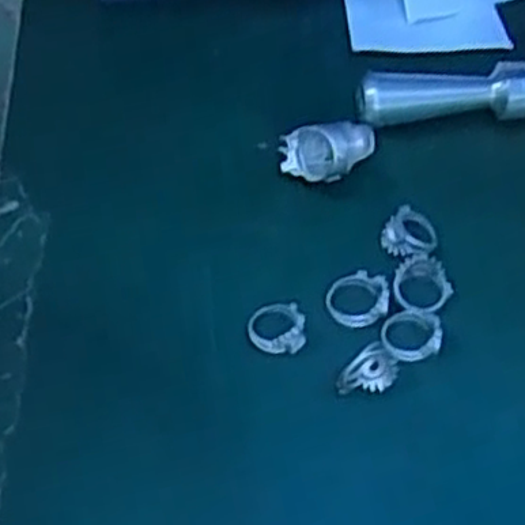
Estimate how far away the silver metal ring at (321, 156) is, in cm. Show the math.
Edges: (280, 158), (375, 148)
Actual size ≈ 3.9 cm
Apparent size = √((375 − 280)² + (158 − 148)²) = 96 px
Focal length ≈ 910 px
Distance = focal length × actual size / apparent size = 910 × 3.9 / 96 = 37.0 cm
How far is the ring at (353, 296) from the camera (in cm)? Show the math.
Edges: (324, 300), (390, 300)
Actual size ≈ 2.5 cm
Apparent size = 390 − 324 = 66 px
Distance = focal length × actual size / apparent size = 910 × 2.5 / 66 = 34.5 cm
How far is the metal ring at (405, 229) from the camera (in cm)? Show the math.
Edges: (379, 238), (437, 238)
Actual size ≈ 2.3 cm
Apparent size = 437 − 379 = 58 px
Distance = focal length × actual size / apparent size = 910 × 2.3 / 58 = 36.1 cm
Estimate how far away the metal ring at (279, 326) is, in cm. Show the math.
Edges: (246, 329), (305, 329)
Actual size ≈ 2.2 cm
Apparent size = 305 − 246 = 59 px
Distance = focal length × actual size / apparent size = 910 × 2.2 / 59 = 33.9 cm
